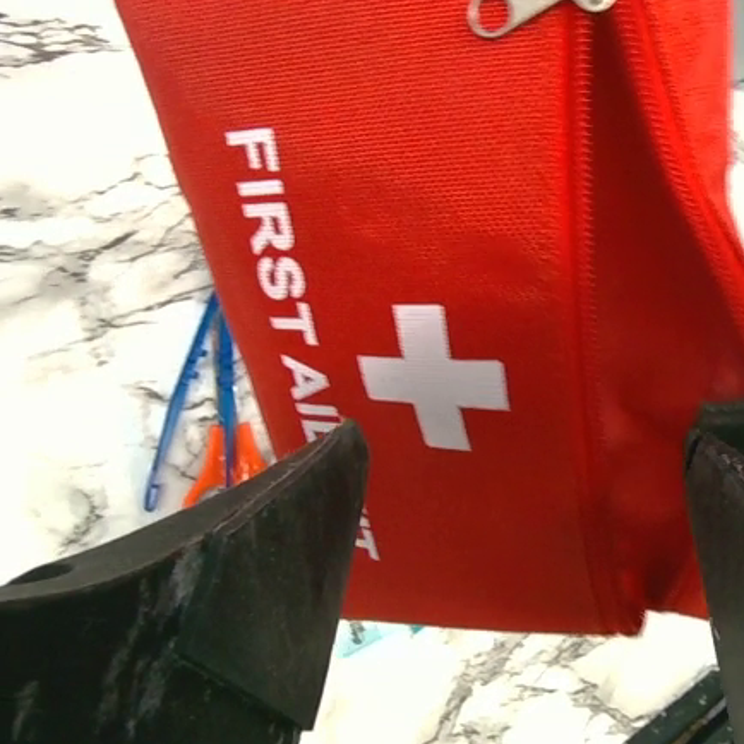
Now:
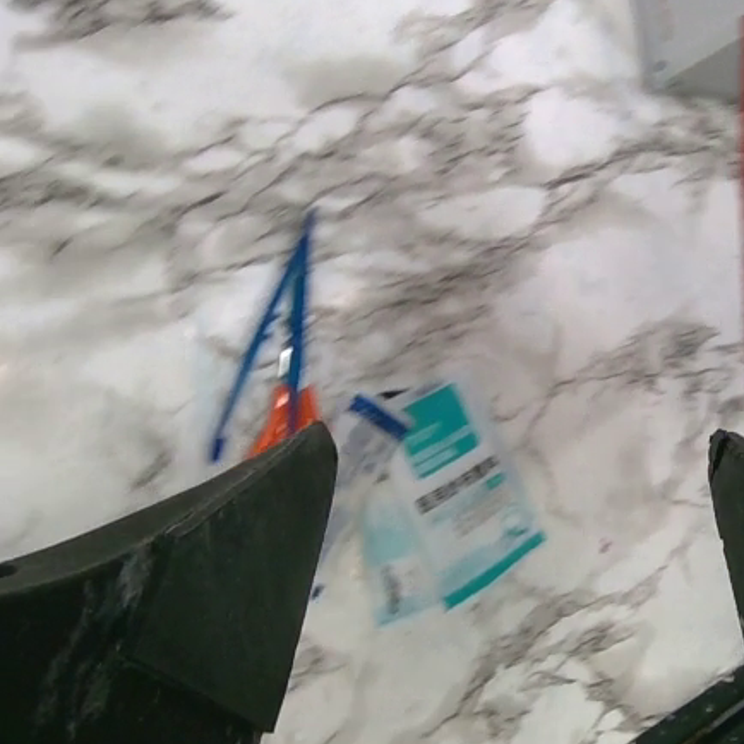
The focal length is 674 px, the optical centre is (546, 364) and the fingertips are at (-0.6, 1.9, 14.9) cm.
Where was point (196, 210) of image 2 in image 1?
[105, 253]
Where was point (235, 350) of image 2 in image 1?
[161, 393]
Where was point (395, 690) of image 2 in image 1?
[367, 720]
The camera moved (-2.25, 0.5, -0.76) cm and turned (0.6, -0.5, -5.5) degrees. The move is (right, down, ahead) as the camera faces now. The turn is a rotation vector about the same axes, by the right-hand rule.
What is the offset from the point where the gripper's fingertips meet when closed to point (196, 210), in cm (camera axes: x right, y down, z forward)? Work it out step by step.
In image 1: (105, 253)
Lens distortion: small
With the camera's turn undone = (105, 253) rotated by (-0.6, 0.5, 5.5) degrees = (126, 220)
Shift in x = 126 - 196 = -70 px
Pixels from centre = 126 - 546 = -420 px
Depth = (focal length * move right - pixels from centre * move ahead) / shift = (674 * (-2.25) - (-420) * (-0.76)) / (-70) = (-1516.5 - 319.2) / (-70) = -1835.7 / (-70) = 26.2 cm
Right of the camera: about -13.7 cm
Down from the camera: about -6.1 cm
Offset = (right, down, depth) - fingertips = (-13.7, -6.1, 26.2) - (-0.6, 1.9, 14.9) = (-13.1, -8.0, 11.3) cm
Would the fingertips close on that exact spot? no
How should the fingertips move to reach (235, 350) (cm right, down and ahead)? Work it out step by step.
In image 1: (161, 393)
Lens distortion: small
With the camera's turn undone = (161, 393) rotated by (-0.6, 0.5, 5.5) degrees = (167, 363)
Shift in x = 167 - 235 = -68 px
Pixels from centre = 167 - 546 = -379 px
Depth = (focal length * move right - pixels from centre * move ahead) / shift = (674 * (-2.25) - (-379) * (-0.76)) / (-68) = (-1516.5 - 288.04) / (-68) = -1804.54 / (-68) = 26.5 cm
Right of the camera = (x - centre x) * depth / focal length = (235 - 546) * 26.5 / 674 = -12.2 cm
Down from the camera = (y - centre y) * depth / focal length = (350 - 364) * 26.5 / 674 = -0.6 cm
Offset = (right, down, depth) - fingertips = (-12.2, -0.6, 26.5) - (-0.6, 1.9, 14.9) = (-11.6, -2.5, 11.6) cm
Would the fingertips close on that exact spot? no
